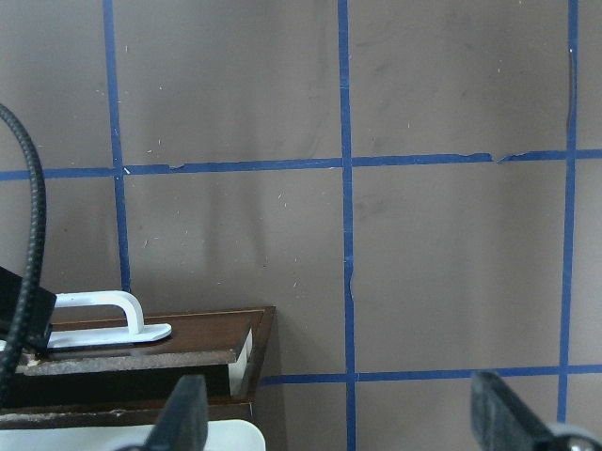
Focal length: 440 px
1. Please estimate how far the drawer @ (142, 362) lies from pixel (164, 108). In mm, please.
About 268mm apart.
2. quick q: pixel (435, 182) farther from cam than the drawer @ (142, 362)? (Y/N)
Y
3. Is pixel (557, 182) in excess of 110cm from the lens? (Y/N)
N
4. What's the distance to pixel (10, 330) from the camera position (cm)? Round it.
Approximately 24cm.
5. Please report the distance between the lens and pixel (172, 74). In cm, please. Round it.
Its depth is about 45cm.
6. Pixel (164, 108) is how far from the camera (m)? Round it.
About 0.46m.
